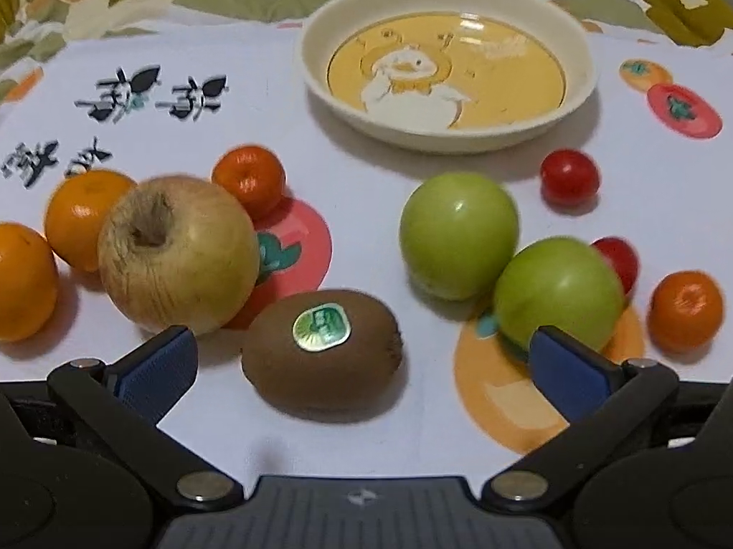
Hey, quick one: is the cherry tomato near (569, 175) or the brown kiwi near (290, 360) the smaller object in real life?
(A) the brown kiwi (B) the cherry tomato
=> B
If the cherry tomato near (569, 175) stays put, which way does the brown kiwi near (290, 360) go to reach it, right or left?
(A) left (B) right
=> B
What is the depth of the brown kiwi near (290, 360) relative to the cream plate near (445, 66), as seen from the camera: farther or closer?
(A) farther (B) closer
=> B
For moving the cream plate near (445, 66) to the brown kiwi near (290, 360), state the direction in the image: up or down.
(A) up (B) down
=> B
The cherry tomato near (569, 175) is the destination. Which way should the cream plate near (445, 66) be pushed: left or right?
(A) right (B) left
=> A
